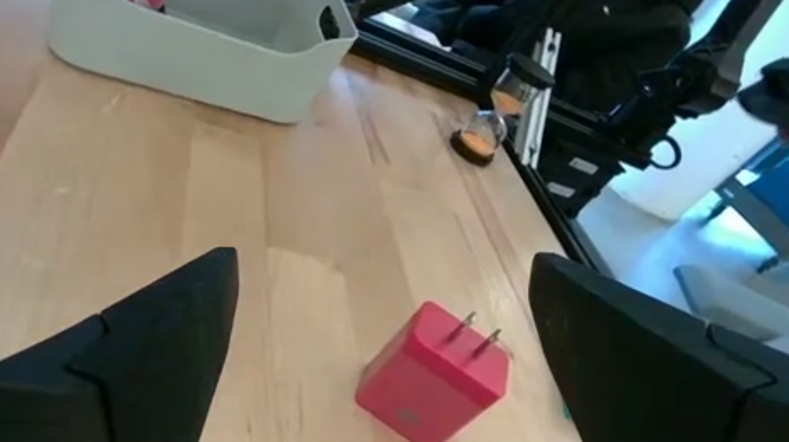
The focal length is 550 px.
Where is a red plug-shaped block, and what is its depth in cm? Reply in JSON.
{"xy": [433, 382], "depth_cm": 23.3}
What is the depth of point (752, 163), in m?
3.131
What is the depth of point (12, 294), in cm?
21.8
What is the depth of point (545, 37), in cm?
58.4
